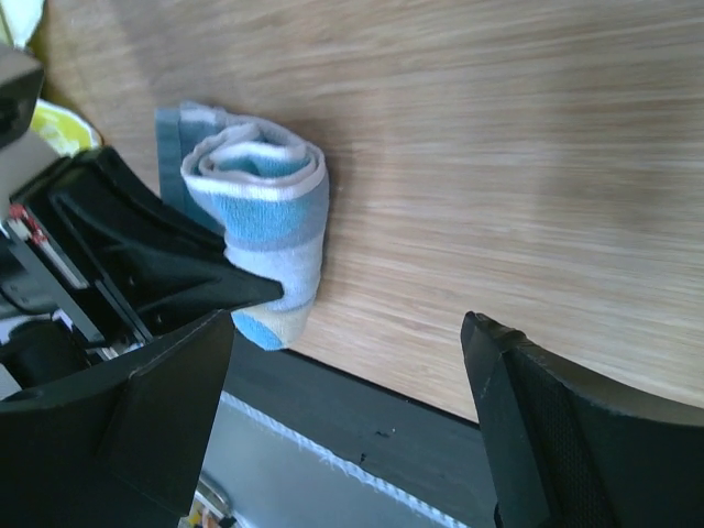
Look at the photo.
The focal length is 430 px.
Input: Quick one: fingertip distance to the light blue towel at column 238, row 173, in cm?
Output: roughly 9.8 centimeters
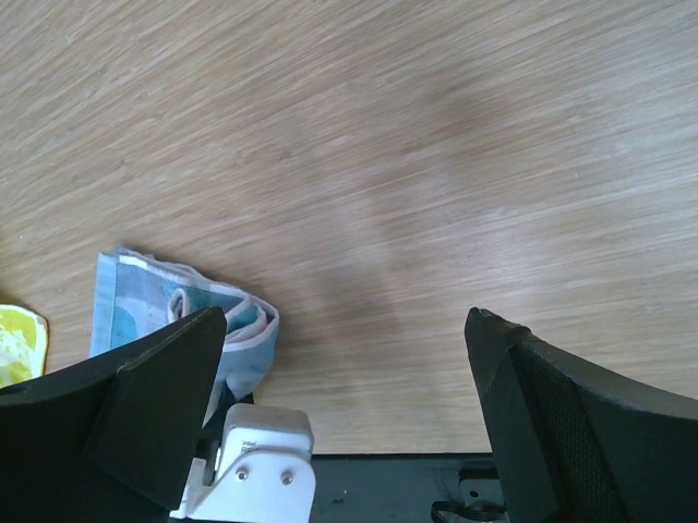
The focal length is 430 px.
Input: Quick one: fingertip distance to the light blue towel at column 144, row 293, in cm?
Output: roughly 25.8 centimeters
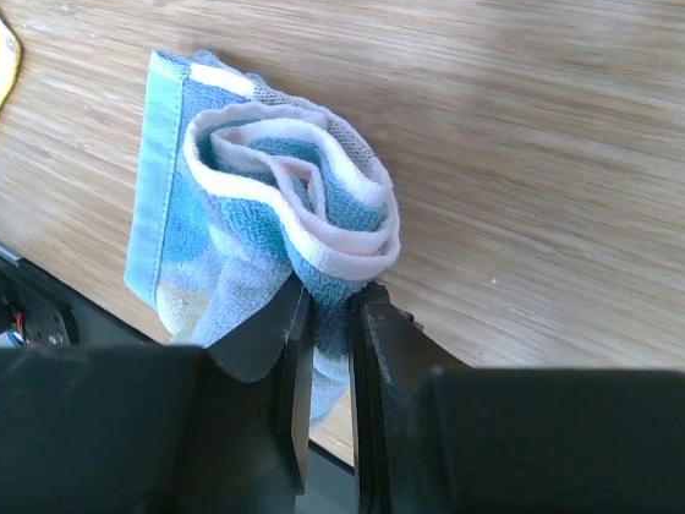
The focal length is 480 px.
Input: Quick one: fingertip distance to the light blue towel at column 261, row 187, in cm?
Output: roughly 4.3 centimeters
